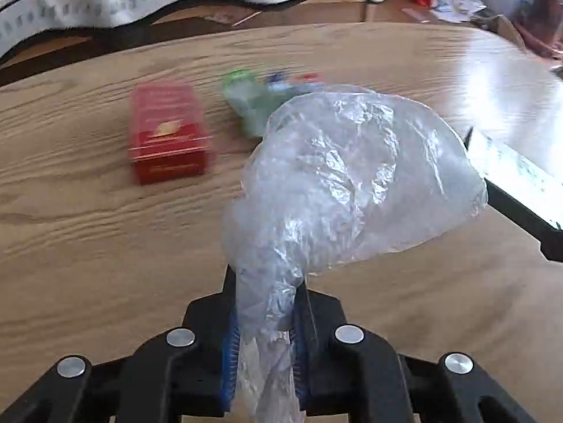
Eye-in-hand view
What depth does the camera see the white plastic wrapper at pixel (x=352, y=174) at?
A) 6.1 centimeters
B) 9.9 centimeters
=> B) 9.9 centimeters
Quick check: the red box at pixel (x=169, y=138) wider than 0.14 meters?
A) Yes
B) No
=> B) No
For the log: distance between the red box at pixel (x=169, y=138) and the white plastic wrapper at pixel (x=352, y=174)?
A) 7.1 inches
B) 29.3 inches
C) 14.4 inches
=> A) 7.1 inches
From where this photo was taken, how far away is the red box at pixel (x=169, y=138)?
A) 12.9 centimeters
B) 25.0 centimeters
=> B) 25.0 centimeters
